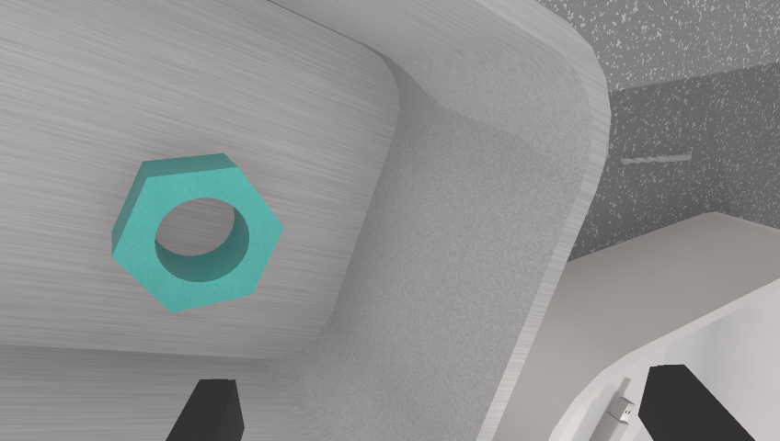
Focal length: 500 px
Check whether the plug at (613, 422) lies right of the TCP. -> yes
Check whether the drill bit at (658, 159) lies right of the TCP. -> yes
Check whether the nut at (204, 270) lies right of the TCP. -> no
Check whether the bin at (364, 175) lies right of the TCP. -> no
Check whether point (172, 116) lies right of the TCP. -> no
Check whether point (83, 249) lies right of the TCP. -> no
